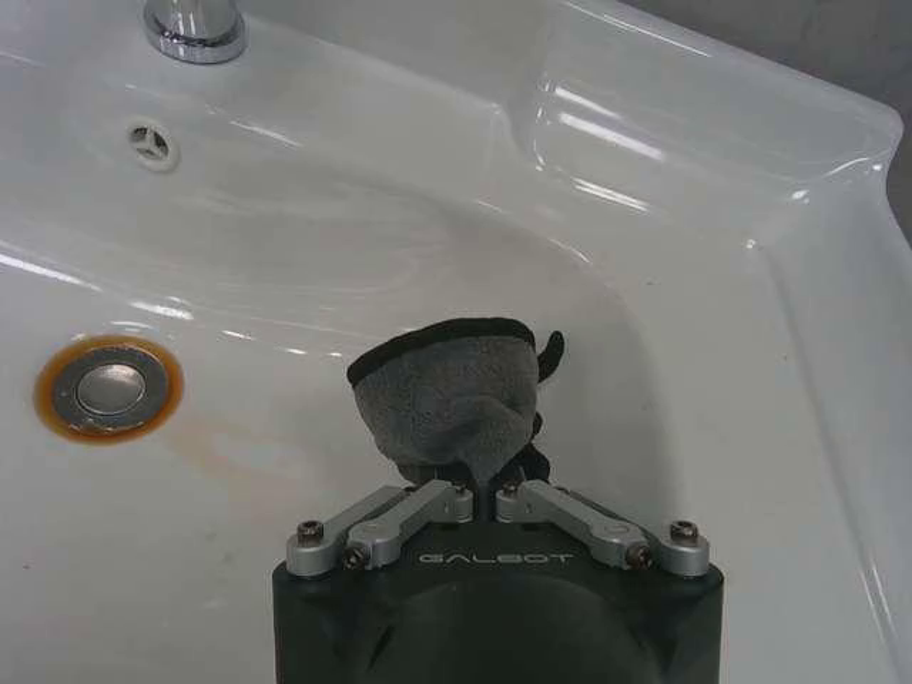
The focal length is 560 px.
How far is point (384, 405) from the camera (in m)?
0.205
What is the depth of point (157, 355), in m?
0.318
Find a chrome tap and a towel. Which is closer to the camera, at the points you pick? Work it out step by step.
Chrome tap: pixel (194, 30), depth ≈ 28.1 cm
Towel: pixel (449, 401), depth ≈ 19.2 cm
Comparison: 19.2 < 28.1
Answer: towel
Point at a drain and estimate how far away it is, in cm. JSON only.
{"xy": [110, 389], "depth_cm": 30.7}
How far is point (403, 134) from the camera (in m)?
0.308
